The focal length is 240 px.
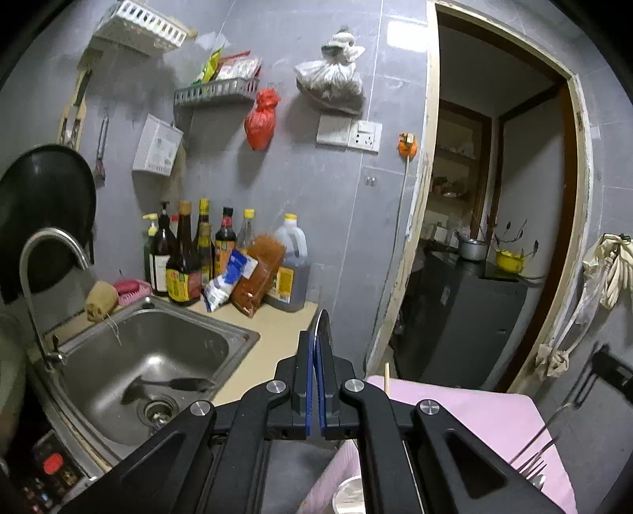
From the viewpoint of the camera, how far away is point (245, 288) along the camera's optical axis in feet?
1.982

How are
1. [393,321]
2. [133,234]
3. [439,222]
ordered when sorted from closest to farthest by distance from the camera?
[133,234]
[393,321]
[439,222]

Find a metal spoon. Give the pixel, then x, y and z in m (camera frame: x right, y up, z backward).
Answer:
[321, 322], at (0.005, -0.026, -0.133)

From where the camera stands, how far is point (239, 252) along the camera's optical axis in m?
0.658

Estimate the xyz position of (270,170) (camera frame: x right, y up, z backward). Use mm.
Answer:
(-121, 305, -652)

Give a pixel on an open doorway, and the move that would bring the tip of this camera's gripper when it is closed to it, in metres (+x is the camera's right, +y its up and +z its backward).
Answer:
(494,237), offset (1.354, 0.322, -1.304)

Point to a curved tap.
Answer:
(25, 263)

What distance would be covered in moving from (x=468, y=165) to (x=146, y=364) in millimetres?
2372

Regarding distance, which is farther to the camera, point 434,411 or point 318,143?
point 318,143

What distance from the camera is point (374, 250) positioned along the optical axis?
66.6 cm

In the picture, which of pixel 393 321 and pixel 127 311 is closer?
pixel 127 311

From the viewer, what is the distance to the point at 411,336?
1459 millimetres

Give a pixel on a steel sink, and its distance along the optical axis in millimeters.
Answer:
[158, 348], 539 millimeters

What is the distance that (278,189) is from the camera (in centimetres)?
66.5

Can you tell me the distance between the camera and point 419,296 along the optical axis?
57.70 inches

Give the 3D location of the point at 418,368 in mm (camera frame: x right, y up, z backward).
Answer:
(604, -529, -1227)

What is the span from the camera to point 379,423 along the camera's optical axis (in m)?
0.060

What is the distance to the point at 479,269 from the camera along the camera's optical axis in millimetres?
1089

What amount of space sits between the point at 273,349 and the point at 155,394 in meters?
0.316

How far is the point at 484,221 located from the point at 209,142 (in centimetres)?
193.7

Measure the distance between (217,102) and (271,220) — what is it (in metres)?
0.431
